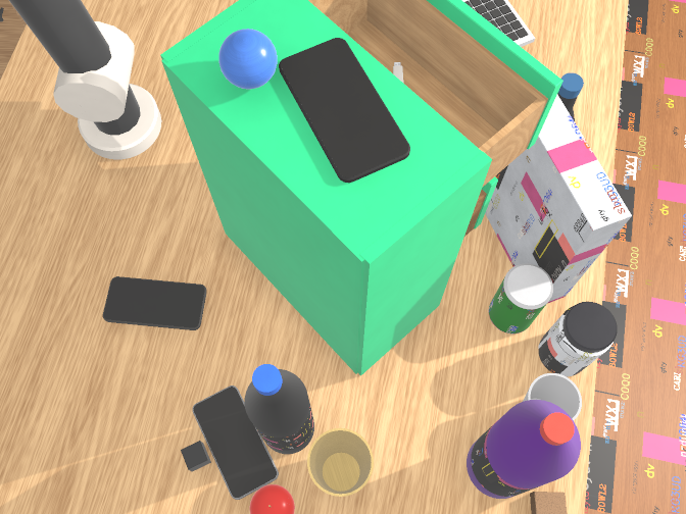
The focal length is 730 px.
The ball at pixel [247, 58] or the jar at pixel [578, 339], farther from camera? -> jar
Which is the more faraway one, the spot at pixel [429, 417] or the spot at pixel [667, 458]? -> spot at pixel [667, 458]
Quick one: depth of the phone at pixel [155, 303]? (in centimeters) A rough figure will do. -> 110
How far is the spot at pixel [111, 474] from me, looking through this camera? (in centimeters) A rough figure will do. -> 101
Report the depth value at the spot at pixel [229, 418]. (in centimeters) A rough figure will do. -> 103
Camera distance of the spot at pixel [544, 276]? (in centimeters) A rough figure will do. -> 99
